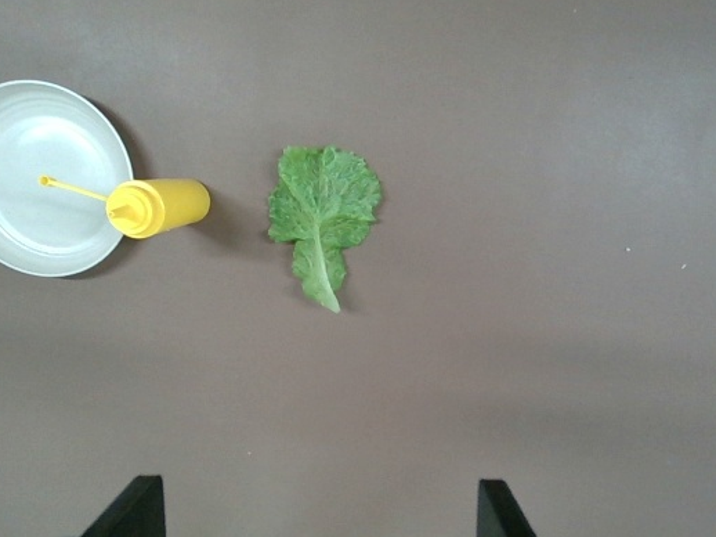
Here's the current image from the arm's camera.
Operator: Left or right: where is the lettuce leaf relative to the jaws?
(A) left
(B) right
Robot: A
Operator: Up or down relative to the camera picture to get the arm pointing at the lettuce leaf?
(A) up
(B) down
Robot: A
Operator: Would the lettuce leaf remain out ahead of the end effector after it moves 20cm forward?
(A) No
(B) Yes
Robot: B
